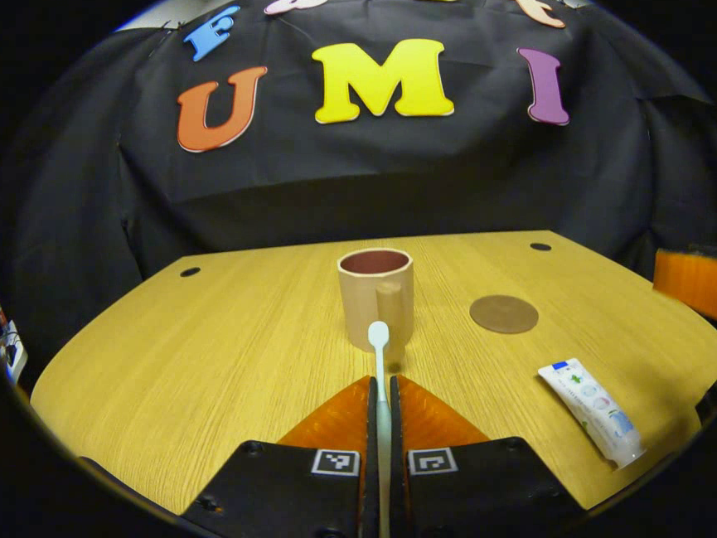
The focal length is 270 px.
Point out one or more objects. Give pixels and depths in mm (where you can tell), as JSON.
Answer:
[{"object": "beige cup", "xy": [376, 297]}, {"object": "white toothbrush", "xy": [379, 345], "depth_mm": 171}, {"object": "round brown coaster", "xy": [504, 313], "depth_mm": 289}, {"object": "white toothpaste tube", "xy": [593, 411]}, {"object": "wooden desktop", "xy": [205, 357], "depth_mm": 260}]

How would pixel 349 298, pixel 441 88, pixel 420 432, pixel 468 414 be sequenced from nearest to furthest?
pixel 420 432, pixel 468 414, pixel 349 298, pixel 441 88

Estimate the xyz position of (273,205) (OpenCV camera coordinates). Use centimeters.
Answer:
(-21.7, -17.9, 62.8)

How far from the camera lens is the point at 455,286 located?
14.65 inches

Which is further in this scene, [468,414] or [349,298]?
[349,298]

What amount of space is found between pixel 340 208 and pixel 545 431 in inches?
24.34

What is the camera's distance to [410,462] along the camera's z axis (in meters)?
0.06

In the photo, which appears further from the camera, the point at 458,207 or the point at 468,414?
the point at 458,207

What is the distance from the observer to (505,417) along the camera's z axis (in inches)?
6.21

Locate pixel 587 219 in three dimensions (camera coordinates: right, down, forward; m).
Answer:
(0.671, -0.174, 0.555)

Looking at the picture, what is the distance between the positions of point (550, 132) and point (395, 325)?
741mm

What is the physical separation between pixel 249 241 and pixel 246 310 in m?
0.37

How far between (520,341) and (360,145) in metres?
0.56

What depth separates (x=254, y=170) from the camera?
1.935 ft

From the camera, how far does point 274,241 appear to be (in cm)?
67.0

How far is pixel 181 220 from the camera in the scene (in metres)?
0.64

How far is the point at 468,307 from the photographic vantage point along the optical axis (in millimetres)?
317

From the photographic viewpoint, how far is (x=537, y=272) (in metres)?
0.38
